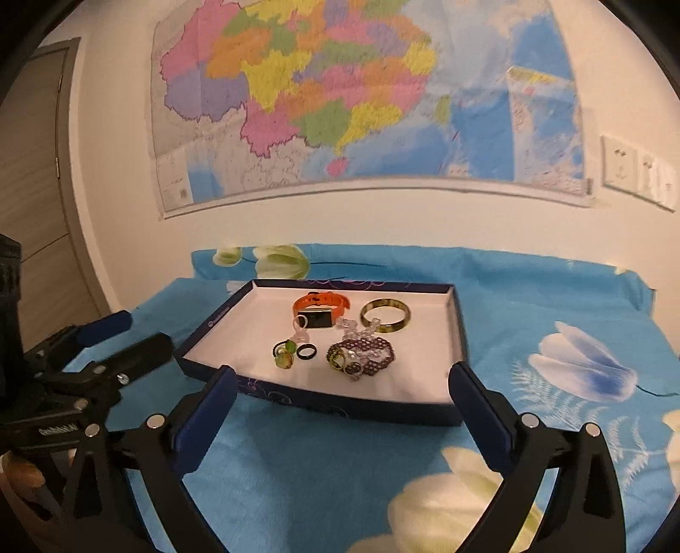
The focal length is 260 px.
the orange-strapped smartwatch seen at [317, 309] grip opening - 64 mm.
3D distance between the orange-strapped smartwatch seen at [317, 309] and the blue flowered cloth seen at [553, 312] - 322 mm.
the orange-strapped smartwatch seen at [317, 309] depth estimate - 305 mm.
